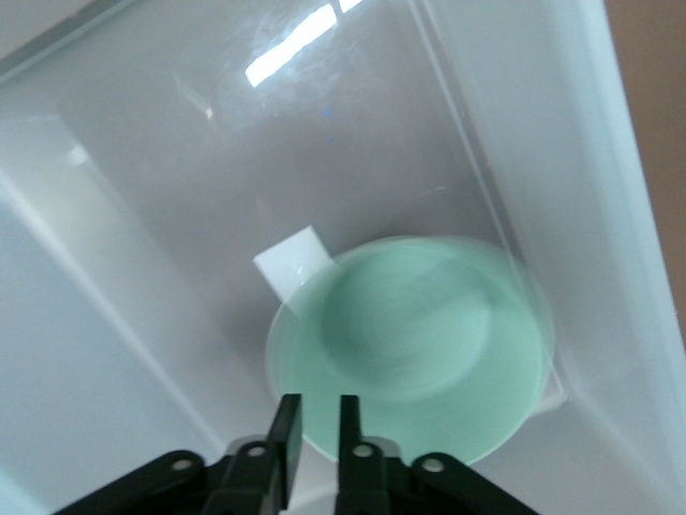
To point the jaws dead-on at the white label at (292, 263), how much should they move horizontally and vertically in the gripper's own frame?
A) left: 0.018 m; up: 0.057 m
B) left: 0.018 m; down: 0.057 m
A
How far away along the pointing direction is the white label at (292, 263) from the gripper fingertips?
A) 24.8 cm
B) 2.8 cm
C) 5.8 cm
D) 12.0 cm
C
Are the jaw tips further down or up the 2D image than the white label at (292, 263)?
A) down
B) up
A
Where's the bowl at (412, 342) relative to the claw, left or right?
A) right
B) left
A
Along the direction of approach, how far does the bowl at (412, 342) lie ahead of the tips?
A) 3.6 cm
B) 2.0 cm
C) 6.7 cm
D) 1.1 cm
C
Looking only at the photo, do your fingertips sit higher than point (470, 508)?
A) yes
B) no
A
